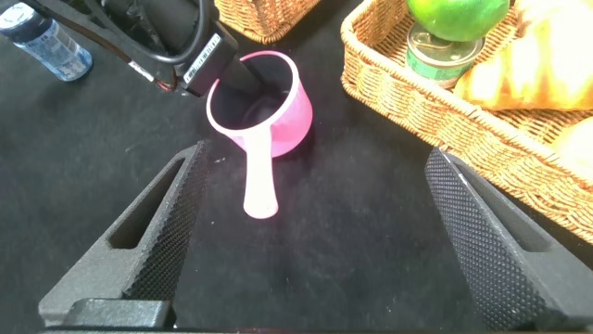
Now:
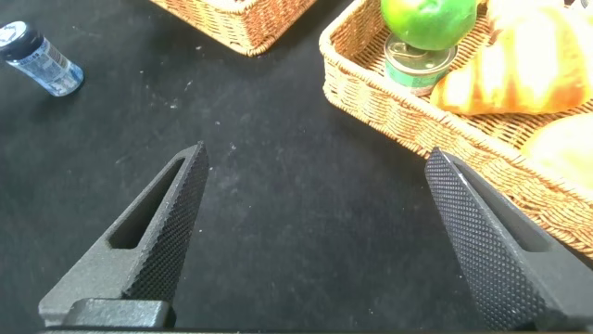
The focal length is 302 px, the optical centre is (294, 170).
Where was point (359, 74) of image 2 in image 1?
[383, 65]
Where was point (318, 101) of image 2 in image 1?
[336, 92]
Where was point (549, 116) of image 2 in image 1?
[578, 113]
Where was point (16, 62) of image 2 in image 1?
[24, 44]
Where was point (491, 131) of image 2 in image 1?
[516, 127]
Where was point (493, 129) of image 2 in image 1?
[518, 125]
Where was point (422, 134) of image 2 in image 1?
[445, 128]
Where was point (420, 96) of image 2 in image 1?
[444, 89]
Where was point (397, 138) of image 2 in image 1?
[417, 132]
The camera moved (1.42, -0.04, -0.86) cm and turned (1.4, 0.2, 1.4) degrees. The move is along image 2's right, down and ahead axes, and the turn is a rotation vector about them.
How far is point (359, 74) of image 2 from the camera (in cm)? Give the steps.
Match in image 1: (383, 65)
Lens distortion: small
Corrected for the turn = (383, 65) rotated by (-1.4, -0.2, -1.4) degrees = (379, 71)
Parallax in x = 379 - 359 = 20 px
Pixels from centre = 379 - 294 = 85 px
Depth = (focal length * move right - pixels from centre * move ahead) / parallax = (302 * 1.42 - 85 * (-0.86)) / 20 = (428.84 - (-73.1)) / 20 = 501.94 / 20 = 25.1 cm
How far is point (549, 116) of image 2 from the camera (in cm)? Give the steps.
Match in image 1: (578, 113)
Lens distortion: small
Corrected for the turn = (578, 113) rotated by (-1.4, -0.2, -1.4) degrees = (573, 114)
Parallax in x = 573 - 549 = 24 px
Pixels from centre = 573 - 294 = 279 px
Depth = (focal length * move right - pixels from centre * move ahead) / parallax = (302 * 1.42 - 279 * (-0.86)) / 24 = (428.84 - (-239.94)) / 24 = 668.78 / 24 = 27.9 cm
